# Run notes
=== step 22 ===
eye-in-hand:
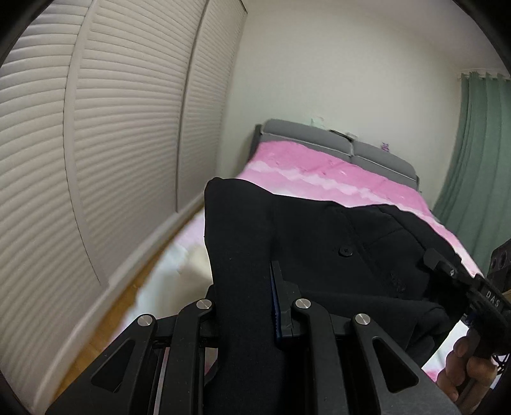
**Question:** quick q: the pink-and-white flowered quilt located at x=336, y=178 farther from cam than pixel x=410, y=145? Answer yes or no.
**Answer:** no

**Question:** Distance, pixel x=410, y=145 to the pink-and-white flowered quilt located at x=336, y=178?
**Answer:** 155.8 centimeters

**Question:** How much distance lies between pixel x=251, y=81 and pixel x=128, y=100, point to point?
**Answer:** 159.6 centimeters

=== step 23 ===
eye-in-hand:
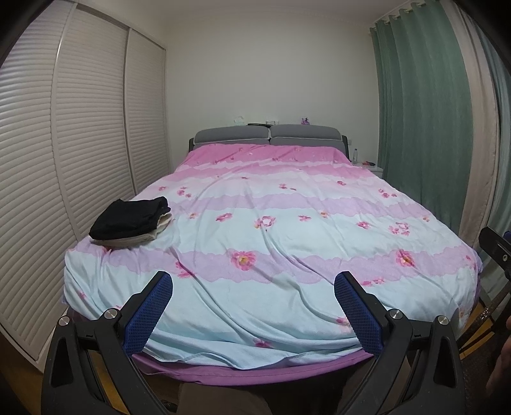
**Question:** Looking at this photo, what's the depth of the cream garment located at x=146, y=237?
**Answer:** 65.0 centimeters

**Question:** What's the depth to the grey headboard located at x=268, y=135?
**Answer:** 218.4 centimeters

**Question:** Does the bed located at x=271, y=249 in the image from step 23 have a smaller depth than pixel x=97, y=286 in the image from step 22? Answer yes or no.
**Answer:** yes

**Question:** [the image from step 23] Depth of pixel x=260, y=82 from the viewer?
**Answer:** 211.8 centimeters

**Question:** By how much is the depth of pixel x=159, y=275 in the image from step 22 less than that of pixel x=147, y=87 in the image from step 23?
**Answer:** 131.8 centimeters

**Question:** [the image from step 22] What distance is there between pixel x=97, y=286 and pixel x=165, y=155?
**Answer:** 91.2 centimeters

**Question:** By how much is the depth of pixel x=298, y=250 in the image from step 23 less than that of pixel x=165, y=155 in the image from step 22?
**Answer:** 58.1 centimeters

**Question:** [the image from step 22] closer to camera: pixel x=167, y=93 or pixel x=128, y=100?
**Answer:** pixel x=128, y=100

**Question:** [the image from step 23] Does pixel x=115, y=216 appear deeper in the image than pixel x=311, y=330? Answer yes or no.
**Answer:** yes

